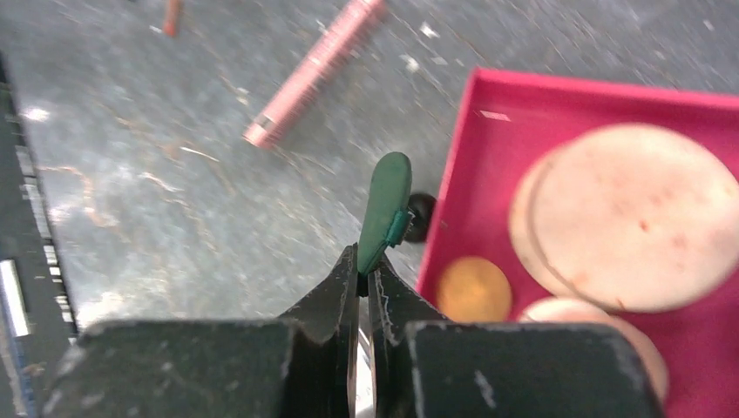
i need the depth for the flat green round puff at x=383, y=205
4.7 inches
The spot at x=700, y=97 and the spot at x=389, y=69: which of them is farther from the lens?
The spot at x=389, y=69
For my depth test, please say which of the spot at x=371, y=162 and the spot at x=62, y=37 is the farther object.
The spot at x=62, y=37
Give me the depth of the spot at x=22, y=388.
12.4 inches
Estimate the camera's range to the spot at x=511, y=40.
9.3 inches
